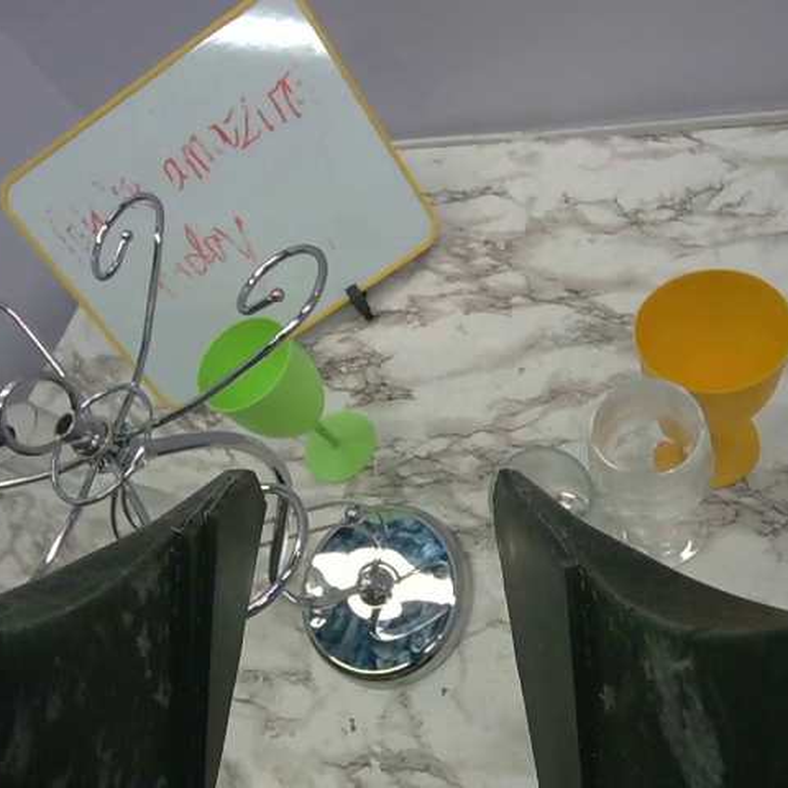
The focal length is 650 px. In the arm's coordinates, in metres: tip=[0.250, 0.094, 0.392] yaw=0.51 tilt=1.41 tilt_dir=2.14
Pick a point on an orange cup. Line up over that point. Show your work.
Orange cup: pixel (714, 353)
Going straight down, the gripper lands at: (589, 675)
Error right in the image: about 0.120 m
Error up in the image: about 0.167 m
Image right, in the arm's axes = (cos(yaw), sin(yaw)) = (cos(0.51), sin(0.51)) = (0.873, 0.488)
Image up, in the arm's axes = (-sin(yaw), cos(yaw)) = (-0.488, 0.873)
Move = error right * image right + error up * image up = 0.120 * (0.873, 0.488) + 0.167 * (-0.488, 0.873) = (0.023, 0.204) m
New position = tip + move = (0.250, 0.094) + (0.023, 0.204) = (0.273, 0.298) m
Length of the move = sqrt(0.023^2 + 0.204^2) = 0.205 m
Already lined up (within 0.02 m)? 0.205 >= 0.02, so no
